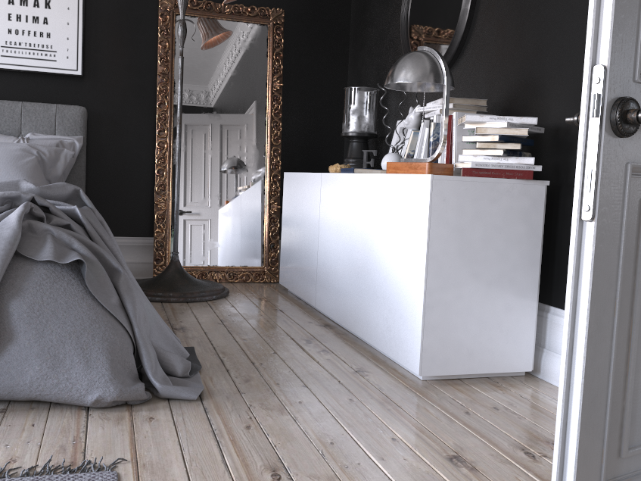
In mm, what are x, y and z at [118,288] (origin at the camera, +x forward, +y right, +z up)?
(2670, -805, -190)

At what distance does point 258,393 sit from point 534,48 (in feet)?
6.68

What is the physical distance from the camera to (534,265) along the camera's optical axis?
2929 mm

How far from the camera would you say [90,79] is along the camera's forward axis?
5.03 m

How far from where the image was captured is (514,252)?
2.89m

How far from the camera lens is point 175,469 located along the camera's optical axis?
191 centimetres

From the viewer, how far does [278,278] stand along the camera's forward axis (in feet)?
17.6

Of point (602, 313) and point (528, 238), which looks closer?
point (602, 313)

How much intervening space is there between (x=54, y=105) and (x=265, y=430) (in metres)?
3.52

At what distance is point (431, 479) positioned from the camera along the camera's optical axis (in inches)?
76.2

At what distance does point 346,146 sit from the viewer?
222 inches

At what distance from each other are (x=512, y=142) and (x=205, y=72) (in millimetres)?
3042

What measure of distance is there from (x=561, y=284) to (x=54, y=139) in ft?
11.8

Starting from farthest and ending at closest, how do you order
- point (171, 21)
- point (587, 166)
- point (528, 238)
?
point (171, 21), point (528, 238), point (587, 166)

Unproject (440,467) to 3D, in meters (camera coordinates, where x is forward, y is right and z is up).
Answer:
(2.02, 0.36, -0.68)

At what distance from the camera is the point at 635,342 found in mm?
1427

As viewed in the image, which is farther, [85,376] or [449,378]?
[449,378]

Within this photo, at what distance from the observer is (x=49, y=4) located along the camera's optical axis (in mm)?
4851

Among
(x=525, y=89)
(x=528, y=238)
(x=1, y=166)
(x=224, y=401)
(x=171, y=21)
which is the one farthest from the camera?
(x=171, y=21)

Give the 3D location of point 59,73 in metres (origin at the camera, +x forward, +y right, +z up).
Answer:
(4.91, -1.92, 1.22)

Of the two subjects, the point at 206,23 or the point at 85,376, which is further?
the point at 206,23

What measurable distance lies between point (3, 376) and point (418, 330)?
5.22 feet

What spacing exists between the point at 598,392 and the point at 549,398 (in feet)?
4.84
